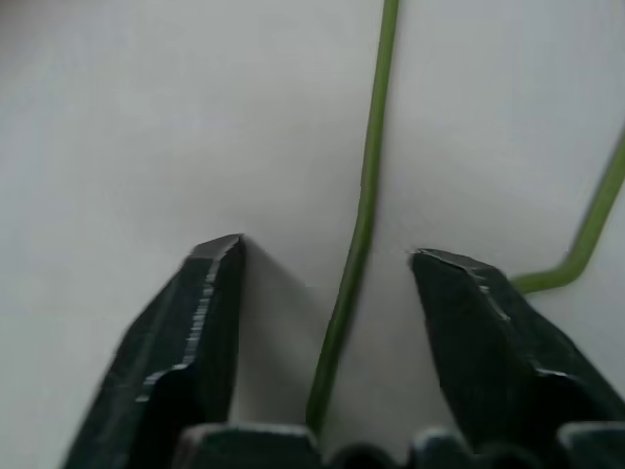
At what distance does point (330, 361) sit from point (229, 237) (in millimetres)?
37

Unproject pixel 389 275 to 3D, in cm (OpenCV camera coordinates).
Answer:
(1.8, 1.0, 9.9)

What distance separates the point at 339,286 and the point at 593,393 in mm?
53

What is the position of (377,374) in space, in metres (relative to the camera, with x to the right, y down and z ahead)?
(0.014, 0.031, 0.092)

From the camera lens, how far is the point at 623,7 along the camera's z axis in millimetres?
124

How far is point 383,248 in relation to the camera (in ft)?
0.332

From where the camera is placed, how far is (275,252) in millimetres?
101

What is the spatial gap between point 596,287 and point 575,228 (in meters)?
0.015

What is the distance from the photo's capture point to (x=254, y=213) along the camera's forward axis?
4.09 inches

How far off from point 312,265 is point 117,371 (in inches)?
2.03

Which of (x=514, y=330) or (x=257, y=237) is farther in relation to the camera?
(x=257, y=237)

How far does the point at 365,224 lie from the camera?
103 millimetres

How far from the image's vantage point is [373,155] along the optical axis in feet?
0.353

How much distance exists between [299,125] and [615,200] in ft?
0.271

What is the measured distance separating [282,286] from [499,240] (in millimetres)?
55

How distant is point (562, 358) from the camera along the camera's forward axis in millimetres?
62

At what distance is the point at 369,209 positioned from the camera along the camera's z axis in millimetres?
104

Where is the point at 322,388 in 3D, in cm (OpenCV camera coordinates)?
(0.2, 3.4, 9.2)

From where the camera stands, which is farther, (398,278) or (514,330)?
(398,278)

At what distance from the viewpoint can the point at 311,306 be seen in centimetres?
9.7
